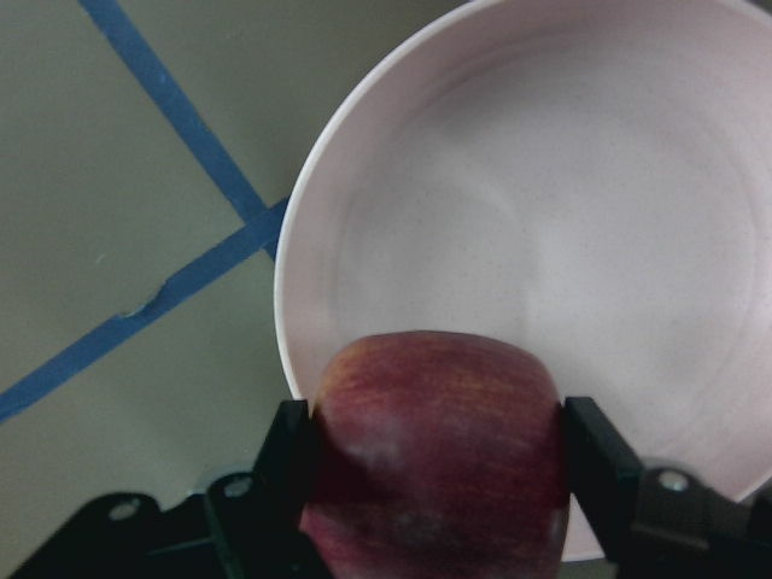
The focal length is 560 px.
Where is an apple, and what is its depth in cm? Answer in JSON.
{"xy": [440, 479], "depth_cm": 13.1}
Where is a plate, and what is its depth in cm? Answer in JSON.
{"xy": [543, 180], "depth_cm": 19.1}
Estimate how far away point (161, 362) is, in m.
0.21
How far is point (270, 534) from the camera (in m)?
0.09
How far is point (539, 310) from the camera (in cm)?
20.5
